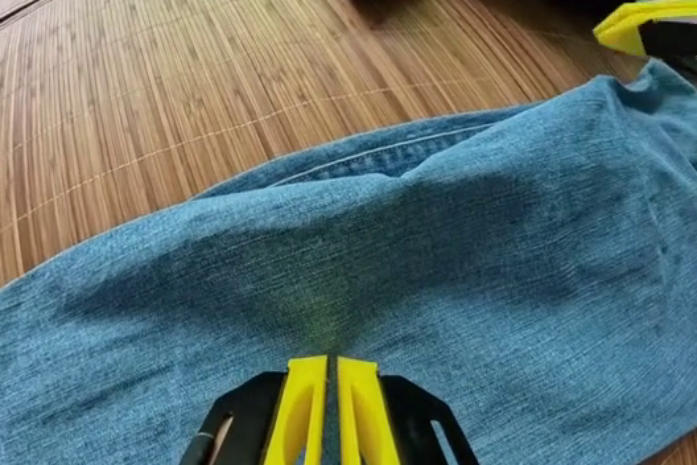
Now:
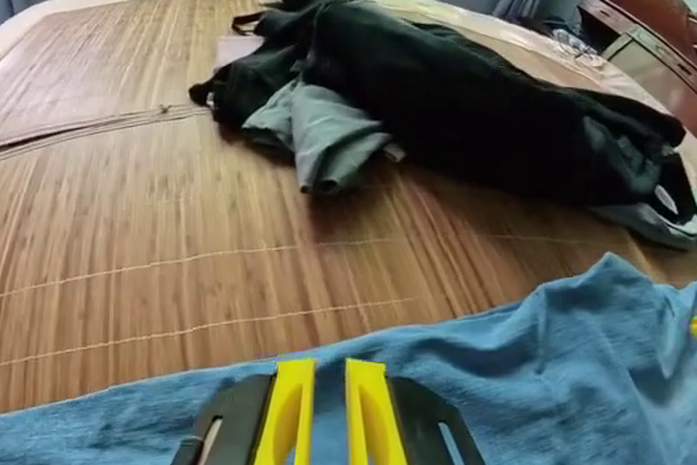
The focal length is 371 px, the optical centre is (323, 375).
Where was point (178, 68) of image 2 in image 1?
out of view
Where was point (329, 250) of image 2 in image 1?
[387, 36]
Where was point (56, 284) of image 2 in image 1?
[85, 113]
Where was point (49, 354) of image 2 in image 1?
[97, 176]
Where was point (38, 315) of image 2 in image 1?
[72, 146]
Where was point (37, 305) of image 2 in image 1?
[68, 139]
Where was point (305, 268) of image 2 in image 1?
[369, 52]
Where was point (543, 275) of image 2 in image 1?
[592, 73]
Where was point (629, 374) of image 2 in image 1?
[688, 165]
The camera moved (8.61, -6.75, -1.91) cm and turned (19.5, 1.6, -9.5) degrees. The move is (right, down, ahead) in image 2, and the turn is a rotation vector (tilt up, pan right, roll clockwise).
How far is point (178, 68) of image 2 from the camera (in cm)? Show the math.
Match in image 1: out of view, so can't triangulate
Estimated depth ≈ 46.3 cm
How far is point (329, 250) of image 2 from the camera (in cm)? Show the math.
Match in image 1: (387, 36)
Lens distortion: too large to triangulate
Estimated depth ≈ 35.7 cm
